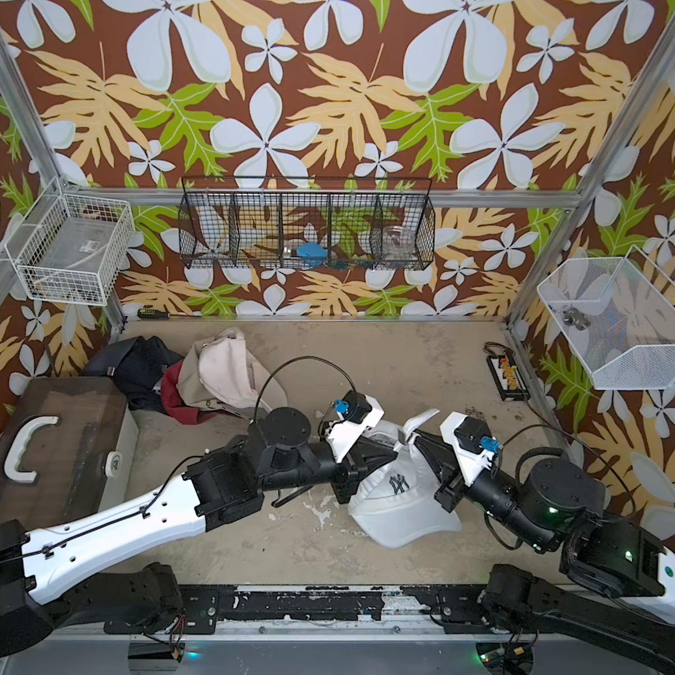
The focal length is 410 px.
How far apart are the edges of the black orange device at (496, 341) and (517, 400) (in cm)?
19.0
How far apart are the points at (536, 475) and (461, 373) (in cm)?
70.2
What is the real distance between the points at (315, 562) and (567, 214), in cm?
97.7
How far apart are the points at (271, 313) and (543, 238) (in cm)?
75.9
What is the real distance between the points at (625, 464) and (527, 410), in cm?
23.2
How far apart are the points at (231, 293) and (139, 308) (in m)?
0.29
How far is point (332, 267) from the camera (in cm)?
96.0
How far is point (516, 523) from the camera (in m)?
0.49
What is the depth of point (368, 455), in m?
0.56
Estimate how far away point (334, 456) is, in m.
0.55
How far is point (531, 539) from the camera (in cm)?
47.9
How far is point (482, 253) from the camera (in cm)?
109.4
